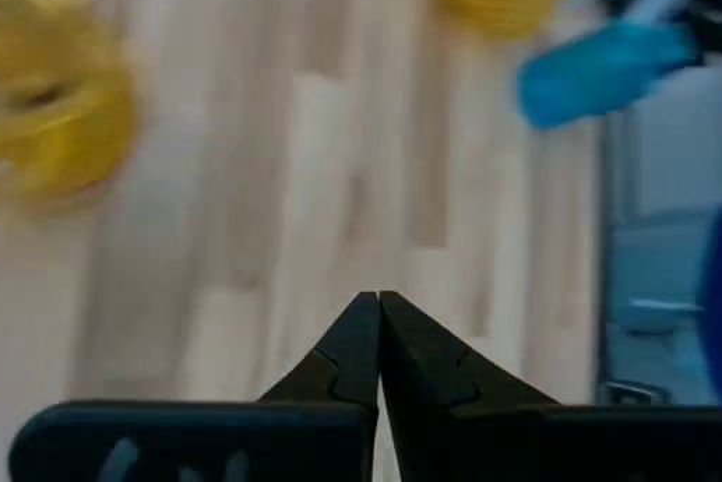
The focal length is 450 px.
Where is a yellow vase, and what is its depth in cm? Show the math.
Pixel: (503, 6)
Edges: (448, 9), (552, 9)
Span in the image = 552 - 448 = 104 px
Physical span ≈ 7.8 cm
Distance from the camera = focal length * physical span / span in the image = 450 * 7.8 / 104 = 33.8 cm
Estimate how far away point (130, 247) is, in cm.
23.9
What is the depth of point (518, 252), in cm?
37.8
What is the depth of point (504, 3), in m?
0.34
